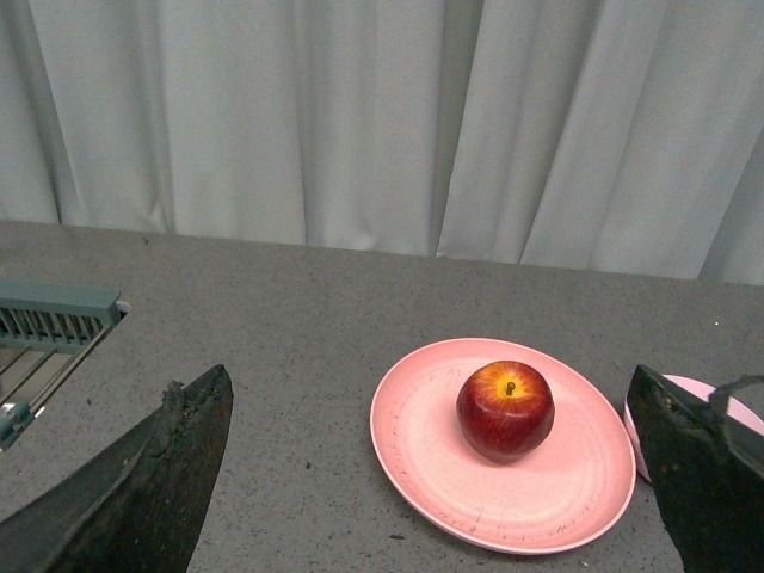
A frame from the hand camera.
If every pixel's x were replaced by width minus x, which side would the grey-green slatted fixture land on, right or left?
A. right B. left
Answer:
A.
Of the grey-green slatted fixture and the apple, how many sit further left in the photo than the apple: none or one?
A. one B. none
Answer:
A.
Would turning the camera to the right make the plate at (550, 501) drift toward the edge of the frame?
A. no B. yes
Answer:
A.
If this photo were placed immediately to the left of another photo, would the plate at (550, 501) be closer to the join than to this photo's outer edge?
A. yes B. no
Answer:
A.
Moving sideways at a steady speed, the apple would exit the picture quickest by heading which way, left or right?
A. left B. right
Answer:
B.
Which statement about distance from the camera is false: the apple is nearer or the grey-green slatted fixture is nearer?
A. the apple is nearer B. the grey-green slatted fixture is nearer
Answer:
B.
